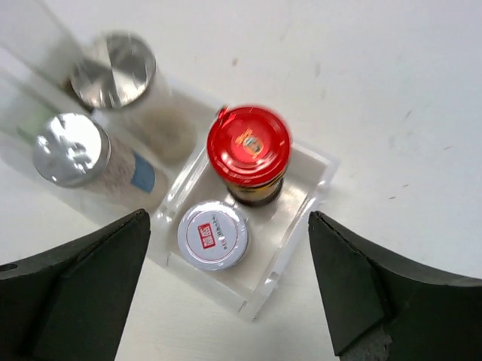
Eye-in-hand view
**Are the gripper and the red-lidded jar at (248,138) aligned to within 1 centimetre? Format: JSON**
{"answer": false}

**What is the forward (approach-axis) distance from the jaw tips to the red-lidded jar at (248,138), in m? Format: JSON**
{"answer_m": 0.089}

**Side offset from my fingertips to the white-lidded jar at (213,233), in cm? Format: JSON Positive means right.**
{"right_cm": -1.8}

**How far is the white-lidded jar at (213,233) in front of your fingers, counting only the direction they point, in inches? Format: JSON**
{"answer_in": 1.8}

